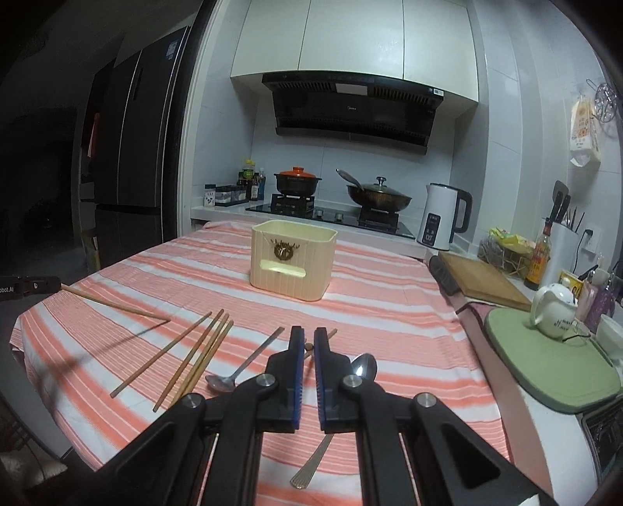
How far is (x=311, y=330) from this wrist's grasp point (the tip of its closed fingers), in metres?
0.27

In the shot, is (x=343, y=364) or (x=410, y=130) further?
(x=410, y=130)

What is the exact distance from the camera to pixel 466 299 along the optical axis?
42.1 centimetres

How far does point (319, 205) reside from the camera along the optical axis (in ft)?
4.72

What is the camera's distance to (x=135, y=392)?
0.20 meters

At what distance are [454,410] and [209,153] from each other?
1299 mm

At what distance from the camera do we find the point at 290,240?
44.8 centimetres

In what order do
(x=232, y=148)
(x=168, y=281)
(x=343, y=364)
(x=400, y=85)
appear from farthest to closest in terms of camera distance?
1. (x=232, y=148)
2. (x=400, y=85)
3. (x=168, y=281)
4. (x=343, y=364)

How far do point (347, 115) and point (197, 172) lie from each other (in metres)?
0.84

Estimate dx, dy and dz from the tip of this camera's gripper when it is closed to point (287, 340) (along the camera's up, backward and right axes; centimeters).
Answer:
(-7.4, -23.0, -3.2)

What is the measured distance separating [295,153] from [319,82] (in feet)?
1.74

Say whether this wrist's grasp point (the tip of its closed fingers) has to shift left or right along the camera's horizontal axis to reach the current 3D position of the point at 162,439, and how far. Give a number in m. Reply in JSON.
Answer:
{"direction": "left", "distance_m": 0.040}

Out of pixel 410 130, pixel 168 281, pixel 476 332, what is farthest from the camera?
pixel 410 130

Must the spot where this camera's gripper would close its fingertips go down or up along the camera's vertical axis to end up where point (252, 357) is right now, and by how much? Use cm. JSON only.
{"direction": "down", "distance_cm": 8.6}

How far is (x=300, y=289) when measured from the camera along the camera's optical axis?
1.563ft

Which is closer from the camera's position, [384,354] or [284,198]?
[384,354]

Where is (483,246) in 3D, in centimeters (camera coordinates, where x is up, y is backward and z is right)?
(9.4, -79.6, 72.8)

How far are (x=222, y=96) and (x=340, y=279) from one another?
3.705ft

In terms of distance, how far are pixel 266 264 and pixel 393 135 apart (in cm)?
111.8

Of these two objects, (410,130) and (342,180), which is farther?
(342,180)

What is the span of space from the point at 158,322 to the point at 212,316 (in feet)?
0.32

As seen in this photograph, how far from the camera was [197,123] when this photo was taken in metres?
0.86

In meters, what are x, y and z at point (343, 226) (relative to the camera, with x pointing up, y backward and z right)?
(0.173, -0.950, 0.146)

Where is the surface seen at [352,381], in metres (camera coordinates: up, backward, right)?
(-0.036, -0.070, 0.015)

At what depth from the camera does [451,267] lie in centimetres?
55.7

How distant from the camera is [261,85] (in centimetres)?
108.2

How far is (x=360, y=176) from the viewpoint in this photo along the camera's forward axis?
1.34 metres
